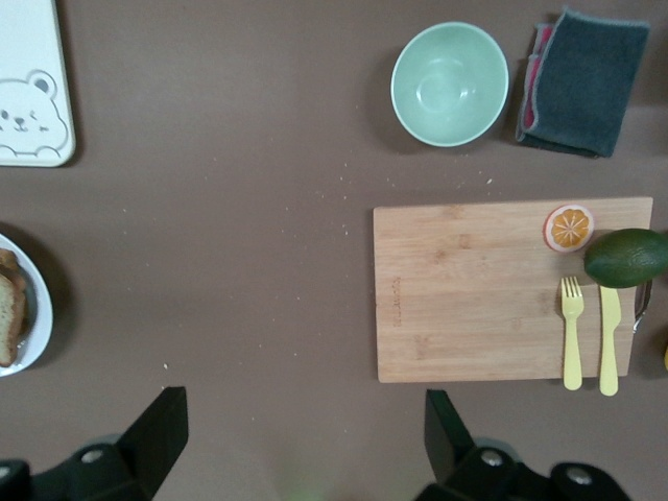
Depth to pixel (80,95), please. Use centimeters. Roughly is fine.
approximately 49 centimeters
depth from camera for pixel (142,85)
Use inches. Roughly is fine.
approximately 19 inches
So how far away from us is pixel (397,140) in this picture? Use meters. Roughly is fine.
approximately 0.48 meters
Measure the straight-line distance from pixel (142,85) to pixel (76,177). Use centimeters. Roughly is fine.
approximately 15 centimeters
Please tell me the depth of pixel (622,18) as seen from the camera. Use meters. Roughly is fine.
approximately 0.44 meters
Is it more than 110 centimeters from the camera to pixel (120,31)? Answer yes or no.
no
